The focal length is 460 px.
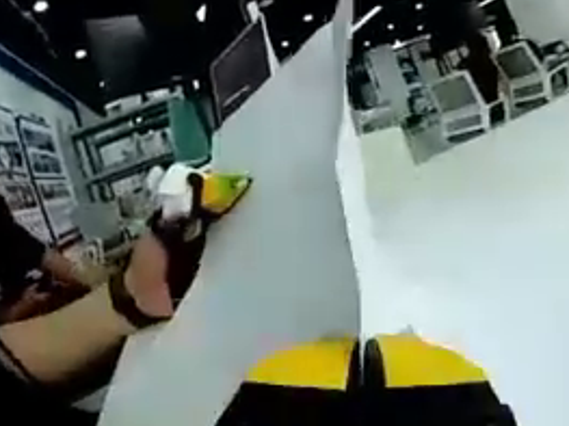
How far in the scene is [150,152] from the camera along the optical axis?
5.131 m

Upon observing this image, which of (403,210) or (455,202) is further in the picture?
(403,210)

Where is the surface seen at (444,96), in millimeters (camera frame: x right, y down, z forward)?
(1323, -958, 3524)

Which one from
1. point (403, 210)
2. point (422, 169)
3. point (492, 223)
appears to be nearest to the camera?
point (492, 223)

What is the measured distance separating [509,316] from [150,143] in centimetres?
524.8

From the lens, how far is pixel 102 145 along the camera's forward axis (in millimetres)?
5476

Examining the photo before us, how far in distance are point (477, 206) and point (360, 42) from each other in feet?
16.801

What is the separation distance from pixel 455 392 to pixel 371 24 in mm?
5404

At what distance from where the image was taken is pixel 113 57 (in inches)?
63.75

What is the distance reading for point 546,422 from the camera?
0.134 m

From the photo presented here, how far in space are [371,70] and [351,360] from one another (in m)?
5.392

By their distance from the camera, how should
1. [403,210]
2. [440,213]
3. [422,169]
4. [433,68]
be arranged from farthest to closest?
[433,68] > [422,169] > [403,210] > [440,213]

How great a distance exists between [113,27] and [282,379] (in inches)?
73.67

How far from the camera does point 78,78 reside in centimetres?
537.3

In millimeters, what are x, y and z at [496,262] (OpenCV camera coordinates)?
(142, 38, 286)

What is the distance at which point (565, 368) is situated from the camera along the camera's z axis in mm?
155

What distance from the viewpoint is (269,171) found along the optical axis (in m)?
0.354

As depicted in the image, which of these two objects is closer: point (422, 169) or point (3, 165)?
point (422, 169)

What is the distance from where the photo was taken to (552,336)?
180 millimetres

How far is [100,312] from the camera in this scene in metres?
0.464

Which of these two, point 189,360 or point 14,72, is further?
point 14,72

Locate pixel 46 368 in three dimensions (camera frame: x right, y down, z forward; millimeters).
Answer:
(-270, 183, 443)
